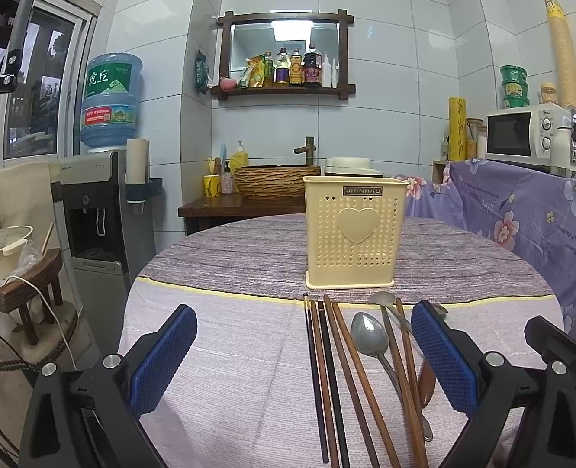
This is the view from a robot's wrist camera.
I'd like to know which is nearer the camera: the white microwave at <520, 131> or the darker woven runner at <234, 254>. The darker woven runner.
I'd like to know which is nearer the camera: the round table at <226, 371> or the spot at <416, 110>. The round table at <226, 371>.
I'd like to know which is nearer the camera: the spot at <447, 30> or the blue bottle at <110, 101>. The blue bottle at <110, 101>.
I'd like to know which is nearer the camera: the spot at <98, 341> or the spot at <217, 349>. The spot at <217, 349>.
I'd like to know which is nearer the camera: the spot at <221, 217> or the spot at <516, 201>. The spot at <516, 201>.
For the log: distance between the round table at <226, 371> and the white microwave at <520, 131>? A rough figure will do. 1221 millimetres.
